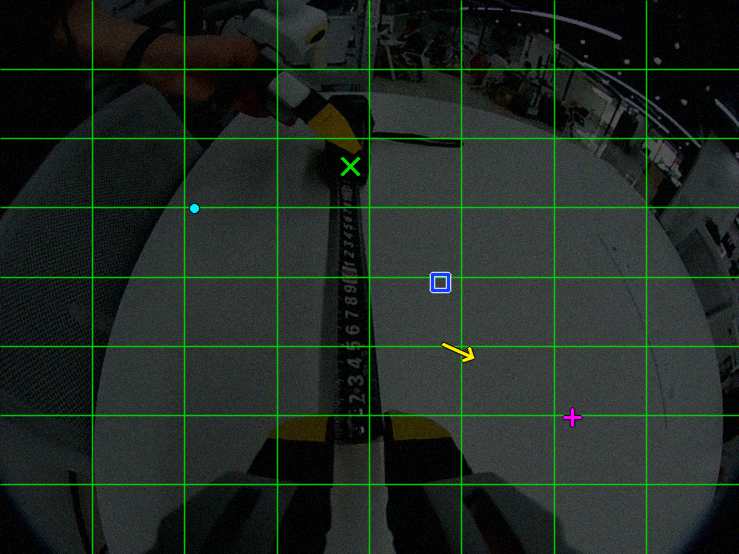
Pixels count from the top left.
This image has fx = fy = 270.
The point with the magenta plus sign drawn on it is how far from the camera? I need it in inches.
approximately 5.5 inches
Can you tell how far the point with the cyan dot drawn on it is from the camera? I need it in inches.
approximately 9.2 inches
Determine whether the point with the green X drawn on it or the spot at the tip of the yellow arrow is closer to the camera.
the spot at the tip of the yellow arrow
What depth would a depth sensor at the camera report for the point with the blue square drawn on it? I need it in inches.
approximately 8.0 inches
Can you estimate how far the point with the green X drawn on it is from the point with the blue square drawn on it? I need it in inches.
approximately 5.4 inches
